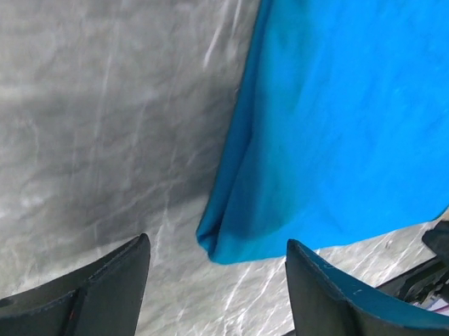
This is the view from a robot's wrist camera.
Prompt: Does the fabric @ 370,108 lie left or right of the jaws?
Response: right

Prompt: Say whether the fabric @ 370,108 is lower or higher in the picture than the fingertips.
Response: higher

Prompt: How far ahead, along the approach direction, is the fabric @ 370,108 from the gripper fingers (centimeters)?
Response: 6.4 centimeters

